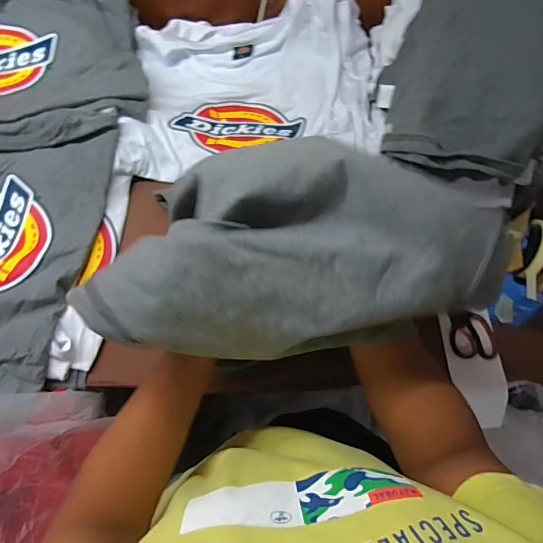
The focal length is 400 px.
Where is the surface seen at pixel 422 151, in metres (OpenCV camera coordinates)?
(0.215, -0.170, 0.572)

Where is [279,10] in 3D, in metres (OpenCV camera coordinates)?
(0.016, -0.481, 0.740)

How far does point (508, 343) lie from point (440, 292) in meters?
0.43

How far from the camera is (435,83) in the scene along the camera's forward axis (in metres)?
0.57

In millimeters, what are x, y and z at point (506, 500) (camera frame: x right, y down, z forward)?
(164, 159, 280)

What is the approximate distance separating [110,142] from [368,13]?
21.01 inches

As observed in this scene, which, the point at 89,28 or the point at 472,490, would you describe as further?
the point at 89,28

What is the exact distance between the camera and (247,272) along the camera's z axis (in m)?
0.30

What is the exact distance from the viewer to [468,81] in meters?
0.57

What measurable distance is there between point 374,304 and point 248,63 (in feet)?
2.12

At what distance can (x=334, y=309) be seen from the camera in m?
0.30

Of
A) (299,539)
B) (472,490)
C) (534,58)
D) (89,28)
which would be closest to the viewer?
(299,539)

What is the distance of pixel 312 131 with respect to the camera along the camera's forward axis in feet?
2.34

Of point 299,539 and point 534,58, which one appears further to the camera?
point 534,58

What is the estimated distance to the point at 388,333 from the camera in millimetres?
369

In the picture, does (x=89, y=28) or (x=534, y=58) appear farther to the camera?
(x=89, y=28)

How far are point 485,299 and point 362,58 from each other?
1.602 ft

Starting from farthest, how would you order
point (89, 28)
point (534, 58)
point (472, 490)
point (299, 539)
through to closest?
point (89, 28) → point (534, 58) → point (472, 490) → point (299, 539)

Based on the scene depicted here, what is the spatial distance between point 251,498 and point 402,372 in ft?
0.58

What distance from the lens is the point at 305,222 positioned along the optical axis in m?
0.34

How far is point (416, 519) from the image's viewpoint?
23.4 cm

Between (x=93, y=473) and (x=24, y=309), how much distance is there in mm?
302

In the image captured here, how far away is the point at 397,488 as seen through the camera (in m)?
0.26
